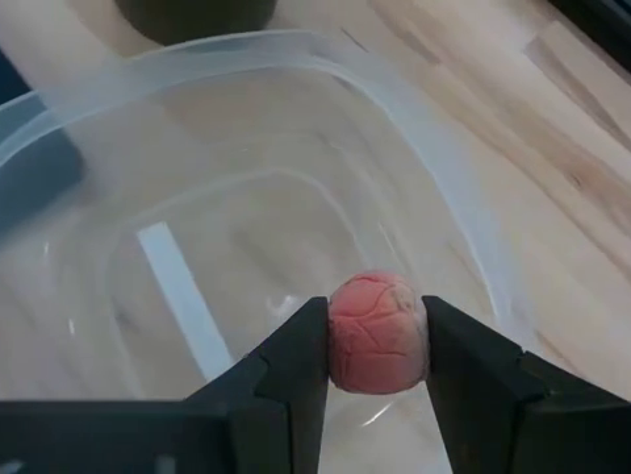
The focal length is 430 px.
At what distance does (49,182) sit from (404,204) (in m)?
0.154

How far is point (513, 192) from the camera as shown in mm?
217

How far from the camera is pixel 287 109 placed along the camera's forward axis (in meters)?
0.213

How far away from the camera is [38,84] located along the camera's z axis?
0.197 m

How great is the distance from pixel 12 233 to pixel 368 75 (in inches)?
7.02

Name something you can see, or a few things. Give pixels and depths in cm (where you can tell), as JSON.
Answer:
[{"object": "clear tupperware", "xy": [111, 173]}, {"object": "small red berry", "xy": [375, 333], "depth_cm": 9.1}]

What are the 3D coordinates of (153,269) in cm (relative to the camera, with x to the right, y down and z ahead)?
(-6.6, 1.3, 17.7)

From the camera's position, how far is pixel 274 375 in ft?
0.215

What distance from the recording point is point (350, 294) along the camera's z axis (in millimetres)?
98

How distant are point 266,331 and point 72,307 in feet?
0.246

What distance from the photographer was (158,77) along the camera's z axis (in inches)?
8.13

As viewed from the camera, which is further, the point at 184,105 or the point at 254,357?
the point at 184,105

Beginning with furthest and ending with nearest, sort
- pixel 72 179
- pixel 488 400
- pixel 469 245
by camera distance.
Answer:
pixel 469 245, pixel 72 179, pixel 488 400

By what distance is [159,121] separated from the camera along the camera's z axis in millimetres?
200

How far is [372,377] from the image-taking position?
9.2 centimetres

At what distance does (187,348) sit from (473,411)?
12.5 cm

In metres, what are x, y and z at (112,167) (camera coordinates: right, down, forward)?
(-0.088, -0.030, 0.189)
